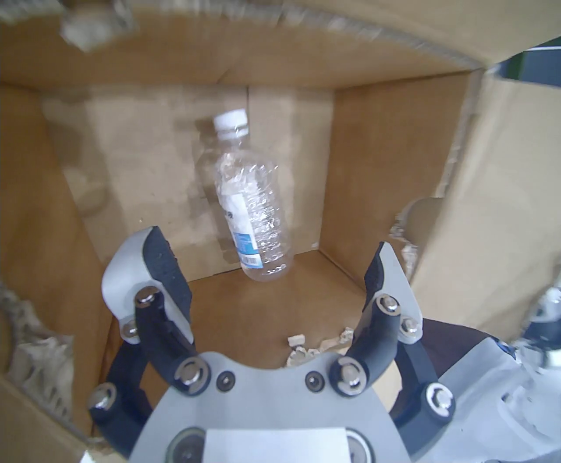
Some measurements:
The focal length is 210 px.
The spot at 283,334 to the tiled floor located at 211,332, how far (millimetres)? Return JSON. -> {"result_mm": null}
